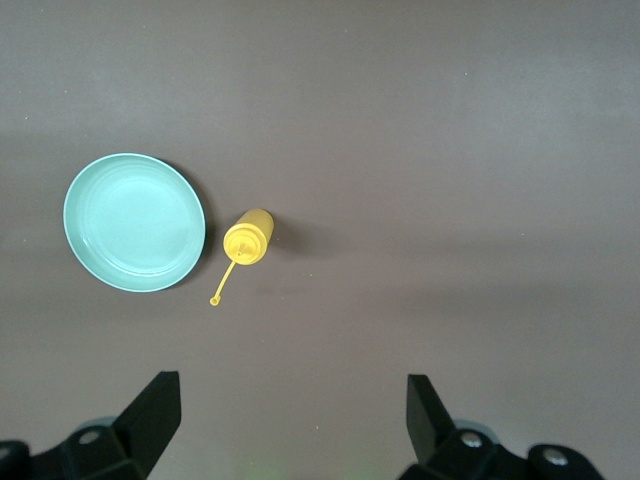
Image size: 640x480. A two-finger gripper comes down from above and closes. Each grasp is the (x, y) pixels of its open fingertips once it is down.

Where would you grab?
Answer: [[219, 216], [262, 272]]

